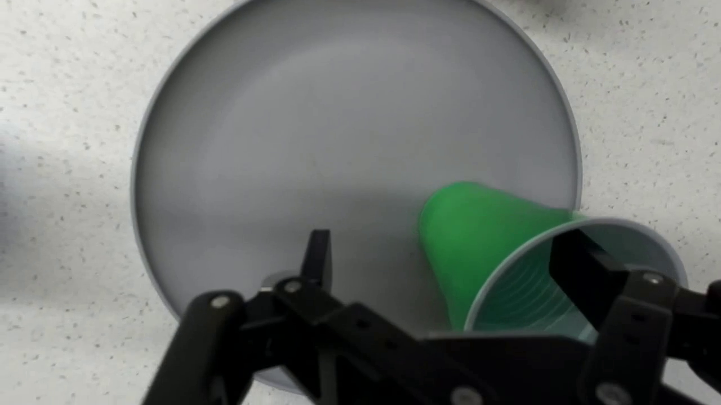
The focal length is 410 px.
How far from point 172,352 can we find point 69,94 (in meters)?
0.199

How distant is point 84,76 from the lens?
0.222 m

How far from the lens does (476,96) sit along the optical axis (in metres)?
0.249

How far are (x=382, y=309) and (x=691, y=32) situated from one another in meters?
0.262

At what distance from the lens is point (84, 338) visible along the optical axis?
26.6 cm

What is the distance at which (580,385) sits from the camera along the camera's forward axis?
2.88 inches

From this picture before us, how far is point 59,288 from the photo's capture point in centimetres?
25.4

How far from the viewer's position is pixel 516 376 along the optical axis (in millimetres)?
85

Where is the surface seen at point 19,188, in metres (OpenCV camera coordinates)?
(-0.195, -0.008, 0.235)

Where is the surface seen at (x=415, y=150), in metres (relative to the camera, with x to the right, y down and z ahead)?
(0.032, -0.032, 0.255)

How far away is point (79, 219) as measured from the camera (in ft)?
0.800

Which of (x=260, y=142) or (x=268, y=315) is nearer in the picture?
(x=268, y=315)

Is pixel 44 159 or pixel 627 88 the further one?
pixel 627 88

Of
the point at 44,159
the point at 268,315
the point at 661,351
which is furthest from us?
the point at 44,159

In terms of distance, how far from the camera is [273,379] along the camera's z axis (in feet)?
0.922

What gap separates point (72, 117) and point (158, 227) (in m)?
0.075

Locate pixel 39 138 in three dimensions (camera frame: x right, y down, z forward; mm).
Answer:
(-179, -35, 228)

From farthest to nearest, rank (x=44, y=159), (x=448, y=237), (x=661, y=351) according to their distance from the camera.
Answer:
(x=44, y=159) > (x=448, y=237) > (x=661, y=351)

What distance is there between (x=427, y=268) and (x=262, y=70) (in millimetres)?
162

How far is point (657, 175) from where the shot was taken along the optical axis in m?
0.282

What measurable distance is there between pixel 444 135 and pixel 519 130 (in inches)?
1.88

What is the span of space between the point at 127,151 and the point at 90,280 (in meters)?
0.087
